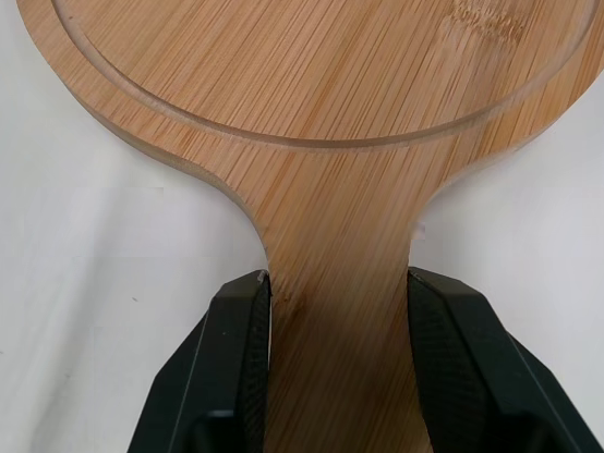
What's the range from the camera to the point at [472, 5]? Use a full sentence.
The scene depth at the point at [472, 5] is 12.6 centimeters.
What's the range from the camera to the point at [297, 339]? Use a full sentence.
The scene depth at the point at [297, 339] is 9.2 centimeters.
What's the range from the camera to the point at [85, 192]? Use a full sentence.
The scene depth at the point at [85, 192] is 12.7 centimeters.
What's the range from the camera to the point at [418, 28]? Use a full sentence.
The scene depth at the point at [418, 28] is 12.4 centimeters.
